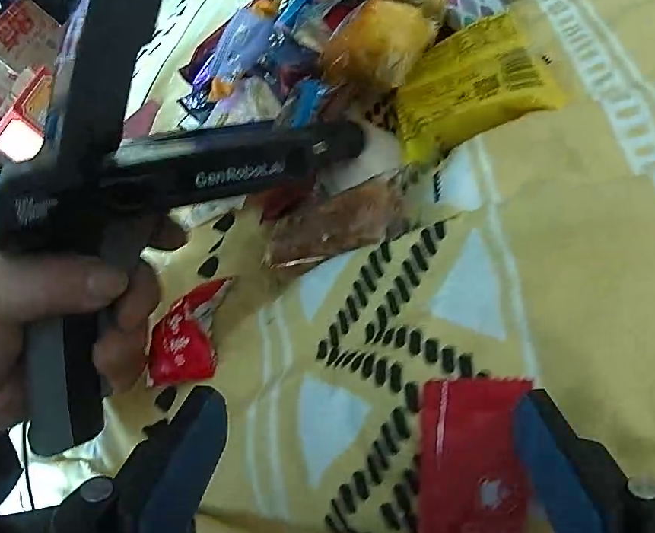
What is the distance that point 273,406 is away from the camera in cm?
17.9

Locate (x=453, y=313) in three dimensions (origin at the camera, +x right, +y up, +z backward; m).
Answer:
(0.043, -0.016, -0.155)

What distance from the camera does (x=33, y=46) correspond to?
1526 millimetres

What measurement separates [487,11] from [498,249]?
0.520ft

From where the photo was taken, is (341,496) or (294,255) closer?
(341,496)

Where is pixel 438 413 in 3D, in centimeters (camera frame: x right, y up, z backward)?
(3.2, -4.3, -13.0)

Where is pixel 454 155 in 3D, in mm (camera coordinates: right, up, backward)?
(56, 50, -199)

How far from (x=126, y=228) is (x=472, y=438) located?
13.2cm

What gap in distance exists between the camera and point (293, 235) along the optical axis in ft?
0.744

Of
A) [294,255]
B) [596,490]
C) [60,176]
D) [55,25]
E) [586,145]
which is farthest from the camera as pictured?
[55,25]

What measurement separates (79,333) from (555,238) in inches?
7.20

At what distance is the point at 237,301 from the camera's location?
0.238 meters

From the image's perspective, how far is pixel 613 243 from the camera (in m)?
0.129

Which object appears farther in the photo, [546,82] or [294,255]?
[294,255]

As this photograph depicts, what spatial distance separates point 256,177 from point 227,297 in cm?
10.0

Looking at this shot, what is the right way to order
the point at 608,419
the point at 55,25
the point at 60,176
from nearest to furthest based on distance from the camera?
1. the point at 608,419
2. the point at 60,176
3. the point at 55,25

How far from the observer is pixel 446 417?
0.422 feet

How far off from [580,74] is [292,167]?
0.458 feet

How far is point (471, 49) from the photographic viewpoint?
20.5 cm

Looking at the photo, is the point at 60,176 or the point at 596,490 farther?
the point at 60,176

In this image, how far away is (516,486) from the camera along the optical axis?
0.364ft

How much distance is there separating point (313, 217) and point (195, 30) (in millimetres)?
588

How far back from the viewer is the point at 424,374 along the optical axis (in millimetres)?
145
